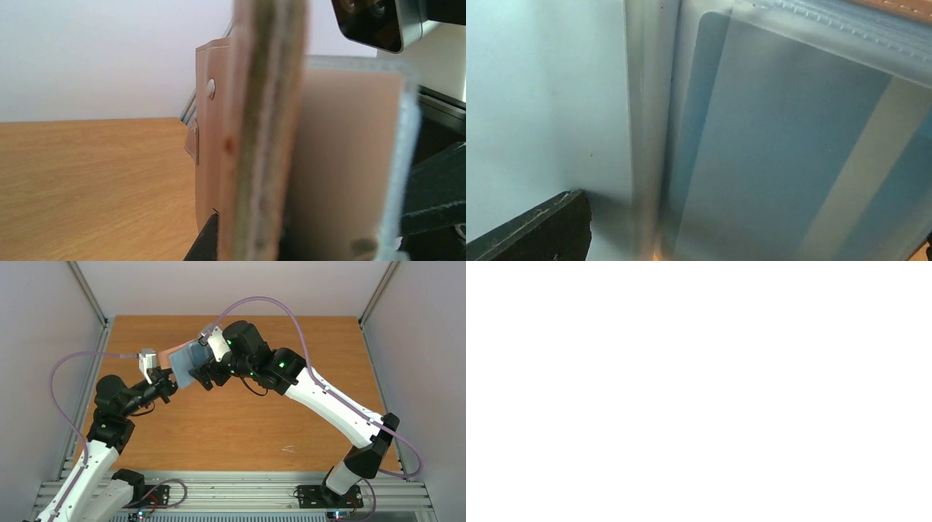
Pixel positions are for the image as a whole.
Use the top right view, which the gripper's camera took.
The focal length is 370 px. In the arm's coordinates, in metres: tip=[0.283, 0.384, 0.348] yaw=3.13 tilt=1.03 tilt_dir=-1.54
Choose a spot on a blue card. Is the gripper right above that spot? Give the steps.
Blue card: at (830, 168)
Where the gripper would land: (755, 210)
Gap right in the picture ≈ 0.017 m
Gap up in the picture ≈ 0.004 m
Picture right, in the arm's axes = (cos(yaw), sin(yaw)) = (cos(3.13), sin(3.13)) = (-1.000, 0.012)
Picture up, in the arm's axes = (-sin(yaw), cos(yaw)) = (-0.012, -1.000)
Move = gap right · picture right + gap up · picture up = 0.017 · (-1.000, 0.012) + 0.004 · (-0.012, -1.000) = (-0.017, -0.004) m
New position = tip + move = (0.283, 0.384) + (-0.017, -0.004) = (0.266, 0.380) m
Distance to move = √((-0.017)² + (-0.004)²) = 0.017 m
Lined up (within 0.02 m)? 0.017 < 0.02, so yes
